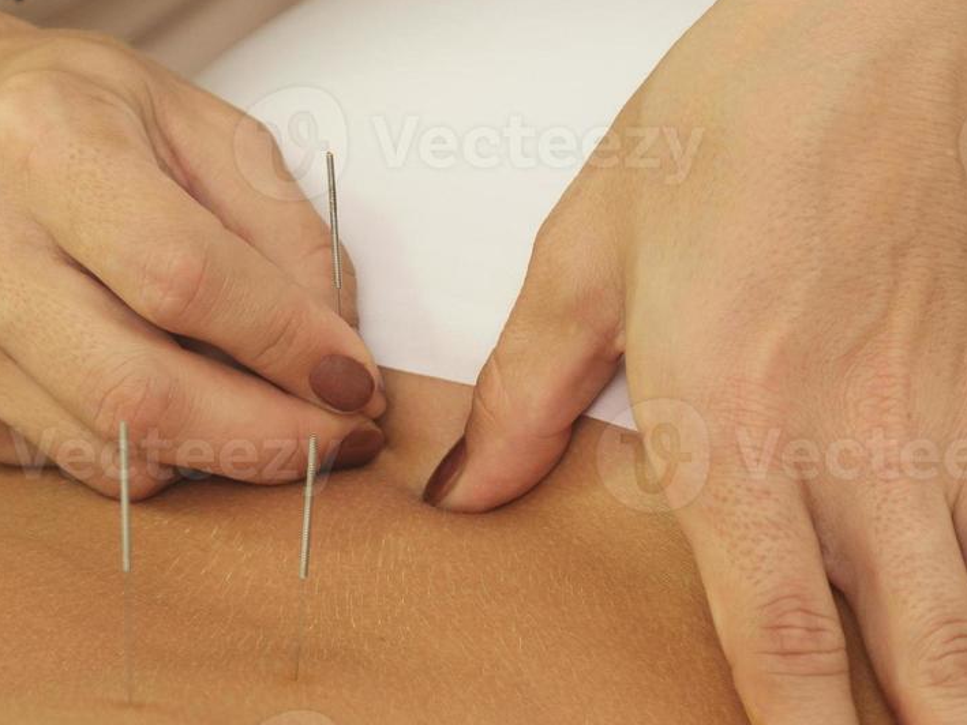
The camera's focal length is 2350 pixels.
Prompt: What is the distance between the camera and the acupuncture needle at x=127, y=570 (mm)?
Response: 354 mm.

